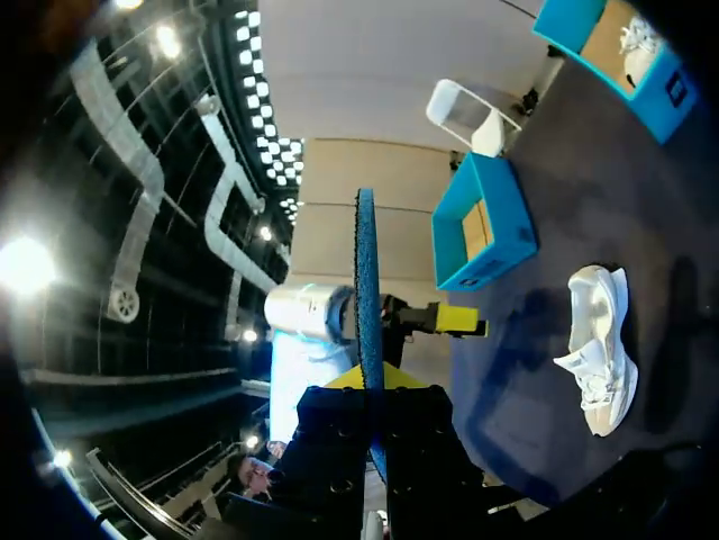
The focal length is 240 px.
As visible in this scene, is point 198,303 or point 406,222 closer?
point 406,222

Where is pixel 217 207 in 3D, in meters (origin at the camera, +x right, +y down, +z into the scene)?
(-3.706, -1.618, 4.476)

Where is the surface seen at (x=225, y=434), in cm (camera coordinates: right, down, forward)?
(-404.0, 423.9, 432.5)

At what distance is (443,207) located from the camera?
822 mm

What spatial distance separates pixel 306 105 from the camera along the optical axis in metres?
1.352

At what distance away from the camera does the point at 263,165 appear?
514.3 centimetres

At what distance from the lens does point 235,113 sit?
12.041 feet

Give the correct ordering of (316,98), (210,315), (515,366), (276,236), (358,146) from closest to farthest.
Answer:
(515,366), (316,98), (358,146), (210,315), (276,236)

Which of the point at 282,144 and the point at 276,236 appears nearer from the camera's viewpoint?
the point at 282,144

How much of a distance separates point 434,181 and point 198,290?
201.68 inches

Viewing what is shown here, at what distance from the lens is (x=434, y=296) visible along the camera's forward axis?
2.326 m

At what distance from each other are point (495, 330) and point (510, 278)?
167mm

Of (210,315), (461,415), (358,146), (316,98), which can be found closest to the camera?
(461,415)

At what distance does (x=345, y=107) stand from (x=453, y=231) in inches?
51.49

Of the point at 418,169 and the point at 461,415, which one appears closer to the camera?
the point at 461,415

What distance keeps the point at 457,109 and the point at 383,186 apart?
52.83 inches

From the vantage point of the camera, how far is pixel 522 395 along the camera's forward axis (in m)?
0.465

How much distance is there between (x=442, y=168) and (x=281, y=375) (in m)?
2.800

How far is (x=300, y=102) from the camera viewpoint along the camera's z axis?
1321mm

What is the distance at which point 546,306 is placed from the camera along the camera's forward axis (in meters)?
0.438

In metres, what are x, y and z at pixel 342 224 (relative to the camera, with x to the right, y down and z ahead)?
(-0.368, -0.572, 2.534)

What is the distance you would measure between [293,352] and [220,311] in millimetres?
4442

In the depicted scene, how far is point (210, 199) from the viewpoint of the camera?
4.229 meters
